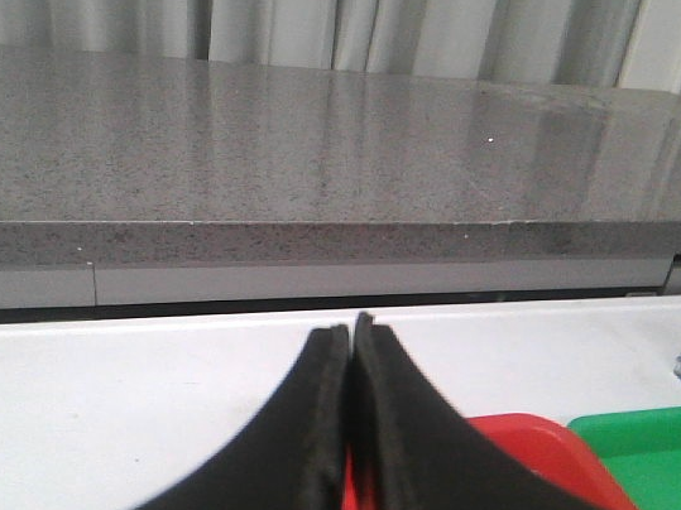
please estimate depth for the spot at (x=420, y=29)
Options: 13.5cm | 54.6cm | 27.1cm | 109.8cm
109.8cm
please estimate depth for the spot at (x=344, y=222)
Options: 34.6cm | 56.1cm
56.1cm
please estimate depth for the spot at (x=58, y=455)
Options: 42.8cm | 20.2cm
42.8cm
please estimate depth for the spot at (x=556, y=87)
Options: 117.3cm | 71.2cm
117.3cm
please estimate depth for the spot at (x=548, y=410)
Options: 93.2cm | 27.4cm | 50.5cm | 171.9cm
50.5cm
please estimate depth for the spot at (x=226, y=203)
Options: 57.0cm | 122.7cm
57.0cm
